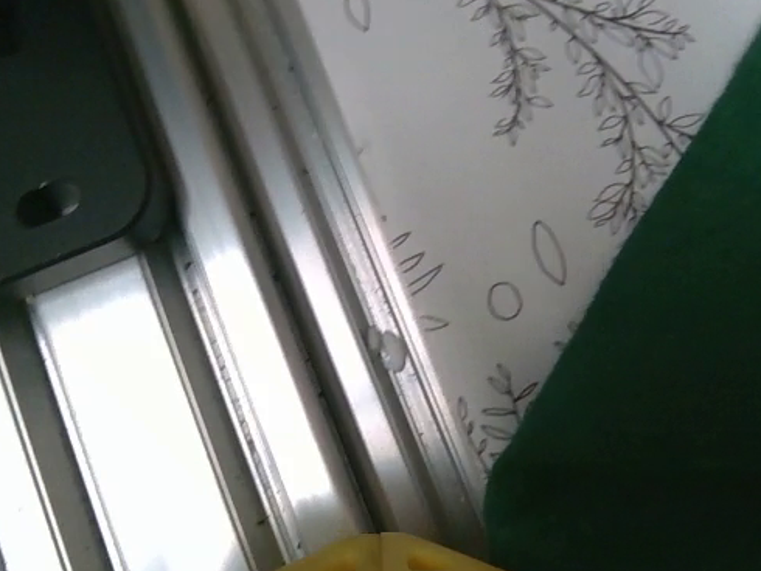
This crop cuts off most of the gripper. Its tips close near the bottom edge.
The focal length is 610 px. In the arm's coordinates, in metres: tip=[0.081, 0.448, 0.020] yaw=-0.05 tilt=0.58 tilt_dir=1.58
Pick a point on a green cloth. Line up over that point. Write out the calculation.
Green cloth: at (710, 397)
Spot straight below the gripper: (381, 556)
Gap right in the picture ≈ 0.053 m
Gap up in the picture ≈ 0.025 m
Picture right, in the arm's axes = (cos(yaw), sin(yaw)) = (cos(-0.05), sin(-0.05)) = (0.999, -0.050)
Picture up, in the arm's axes = (-sin(yaw), cos(yaw)) = (0.050, 0.999)
Move = gap right * picture right + gap up * picture up = 0.053 * (0.999, -0.050) + 0.025 * (0.050, 0.999) = (0.054, 0.022) m
Goal = tip + move = (0.081, 0.448) + (0.054, 0.022) = (0.135, 0.470) m
Distance to move = sqrt(0.054^2 + 0.022^2) = 0.058 m
Lined up before the move (within 0.02 m)? 0.058 >= 0.02, so no
